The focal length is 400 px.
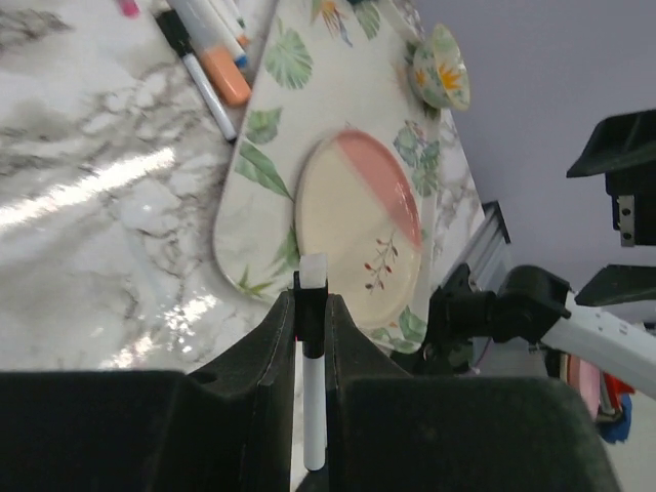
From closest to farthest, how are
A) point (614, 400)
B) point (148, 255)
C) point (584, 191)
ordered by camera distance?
point (148, 255) < point (584, 191) < point (614, 400)

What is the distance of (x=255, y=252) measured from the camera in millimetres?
331

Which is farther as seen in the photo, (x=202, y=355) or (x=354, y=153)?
(x=354, y=153)

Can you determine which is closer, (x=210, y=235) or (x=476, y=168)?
(x=210, y=235)

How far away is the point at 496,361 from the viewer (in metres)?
0.678

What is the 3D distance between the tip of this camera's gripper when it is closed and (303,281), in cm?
0.9

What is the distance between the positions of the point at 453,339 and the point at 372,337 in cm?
18.0

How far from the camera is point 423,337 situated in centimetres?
49.1

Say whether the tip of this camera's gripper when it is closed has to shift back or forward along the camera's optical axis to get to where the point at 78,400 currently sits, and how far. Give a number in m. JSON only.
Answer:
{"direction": "back", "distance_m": 0.117}

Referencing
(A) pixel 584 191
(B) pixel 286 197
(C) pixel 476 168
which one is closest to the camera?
(B) pixel 286 197

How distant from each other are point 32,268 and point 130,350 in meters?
0.073

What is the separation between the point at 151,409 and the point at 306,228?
330mm

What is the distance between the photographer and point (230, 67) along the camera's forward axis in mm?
320

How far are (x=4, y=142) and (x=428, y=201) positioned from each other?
0.460 m

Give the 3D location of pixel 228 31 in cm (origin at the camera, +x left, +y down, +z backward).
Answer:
(8.5, -18.1, -32.9)

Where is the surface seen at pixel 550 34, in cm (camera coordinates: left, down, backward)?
(-33.2, -32.7, -59.9)

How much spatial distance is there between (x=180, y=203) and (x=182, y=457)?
0.887 ft

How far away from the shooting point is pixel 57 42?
0.243 meters

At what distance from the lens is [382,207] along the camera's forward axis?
458mm

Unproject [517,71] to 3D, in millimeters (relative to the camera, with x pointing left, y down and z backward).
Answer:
(-302, -291, -645)

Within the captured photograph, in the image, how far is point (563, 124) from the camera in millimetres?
646

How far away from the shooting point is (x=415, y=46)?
0.592 m

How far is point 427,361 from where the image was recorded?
50.8cm

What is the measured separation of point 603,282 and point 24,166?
0.386m

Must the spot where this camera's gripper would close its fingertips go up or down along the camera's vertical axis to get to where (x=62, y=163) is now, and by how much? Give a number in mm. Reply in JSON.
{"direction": "up", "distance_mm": 71}

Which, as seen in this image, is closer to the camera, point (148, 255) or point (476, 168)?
point (148, 255)

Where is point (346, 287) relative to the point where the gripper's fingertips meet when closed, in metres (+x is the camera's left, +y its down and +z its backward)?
(-0.022, 0.017, -0.248)
